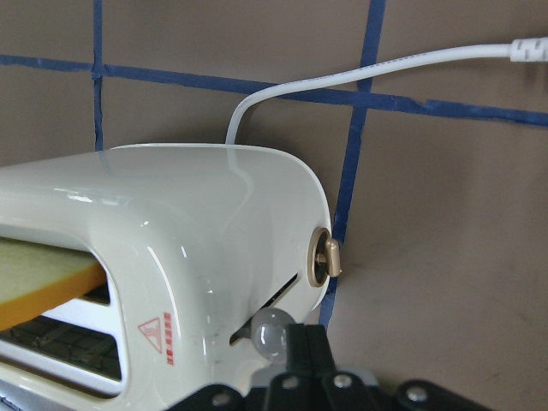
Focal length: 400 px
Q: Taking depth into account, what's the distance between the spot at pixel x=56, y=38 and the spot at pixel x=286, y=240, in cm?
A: Around 31 centimeters.
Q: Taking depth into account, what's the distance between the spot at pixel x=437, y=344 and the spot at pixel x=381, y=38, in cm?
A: Around 21 centimeters.
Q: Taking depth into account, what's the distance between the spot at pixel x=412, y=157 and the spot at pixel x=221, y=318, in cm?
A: Around 17 centimeters.
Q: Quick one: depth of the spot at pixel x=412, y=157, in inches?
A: Around 10 inches.
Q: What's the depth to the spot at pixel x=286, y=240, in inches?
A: Around 9 inches.
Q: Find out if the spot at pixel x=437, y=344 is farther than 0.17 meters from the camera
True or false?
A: True.
